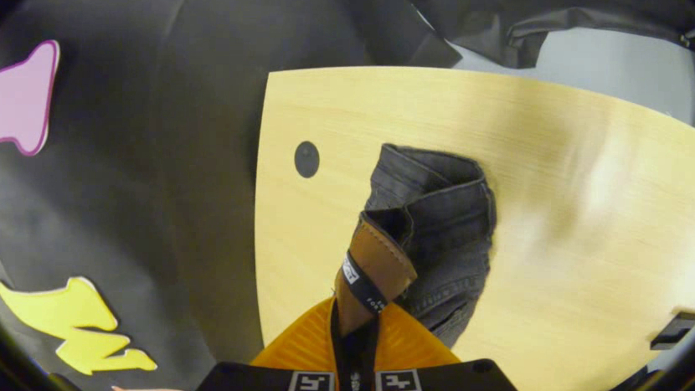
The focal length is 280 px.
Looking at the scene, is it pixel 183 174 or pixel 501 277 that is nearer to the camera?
pixel 501 277

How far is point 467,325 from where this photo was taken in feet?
0.886

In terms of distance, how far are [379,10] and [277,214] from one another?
0.593m

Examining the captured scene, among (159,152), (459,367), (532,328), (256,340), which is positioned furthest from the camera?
(256,340)

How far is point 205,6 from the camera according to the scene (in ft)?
0.900

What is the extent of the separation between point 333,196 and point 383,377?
331 millimetres

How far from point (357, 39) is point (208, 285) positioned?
2.180 ft

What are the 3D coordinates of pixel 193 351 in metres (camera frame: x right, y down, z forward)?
(-0.374, 0.434, 0.464)

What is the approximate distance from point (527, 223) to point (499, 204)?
3.7 cm

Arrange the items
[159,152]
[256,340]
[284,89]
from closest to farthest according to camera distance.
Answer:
[159,152]
[284,89]
[256,340]

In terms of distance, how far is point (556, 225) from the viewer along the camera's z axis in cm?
19.4

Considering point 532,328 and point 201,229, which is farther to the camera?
point 201,229

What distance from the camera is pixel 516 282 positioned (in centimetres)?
23.0

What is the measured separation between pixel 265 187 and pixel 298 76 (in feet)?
0.799

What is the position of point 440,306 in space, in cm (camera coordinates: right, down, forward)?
(8.8, 12.1, 22.5)

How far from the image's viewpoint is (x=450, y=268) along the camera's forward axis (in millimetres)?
230

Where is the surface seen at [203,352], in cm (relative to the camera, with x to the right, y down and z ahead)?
(-35.8, 44.7, 48.7)

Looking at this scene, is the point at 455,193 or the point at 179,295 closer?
the point at 455,193

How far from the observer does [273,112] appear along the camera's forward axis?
0.441 metres

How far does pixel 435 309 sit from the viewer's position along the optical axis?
0.733ft

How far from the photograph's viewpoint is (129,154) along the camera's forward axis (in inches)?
11.65

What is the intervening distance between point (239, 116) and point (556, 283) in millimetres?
536

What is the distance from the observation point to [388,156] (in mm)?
298
